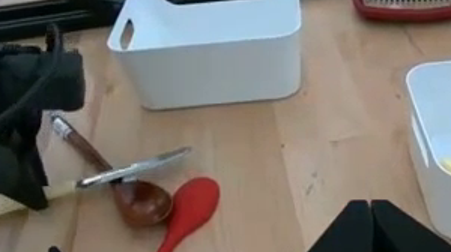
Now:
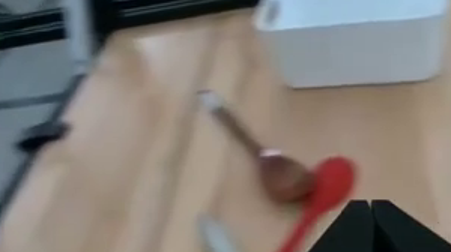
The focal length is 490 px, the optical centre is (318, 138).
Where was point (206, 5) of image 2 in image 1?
[56, 23]
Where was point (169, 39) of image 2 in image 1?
hidden
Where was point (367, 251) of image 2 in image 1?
on the gripper
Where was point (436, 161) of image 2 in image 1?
[297, 175]
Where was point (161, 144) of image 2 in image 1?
hidden
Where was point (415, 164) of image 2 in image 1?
[277, 179]
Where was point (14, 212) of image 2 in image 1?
out of view
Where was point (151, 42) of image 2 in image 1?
out of view
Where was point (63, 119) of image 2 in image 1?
out of view
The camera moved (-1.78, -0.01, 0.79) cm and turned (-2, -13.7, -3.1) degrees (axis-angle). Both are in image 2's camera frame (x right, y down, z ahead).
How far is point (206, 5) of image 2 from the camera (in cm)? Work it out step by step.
Same point in image 1: (56, 23)
Lens distortion: small
Without the rotation = (56, 23) rotated by (2, 13.7, 3.1) degrees = (197, 6)
Parallax in x = 197 - 206 = -9 px, too small to triangulate
Depth ≈ 71.5 cm
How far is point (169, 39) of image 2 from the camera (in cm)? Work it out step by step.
Same point in image 1: hidden, so can't triangulate
Depth ≈ 68.8 cm
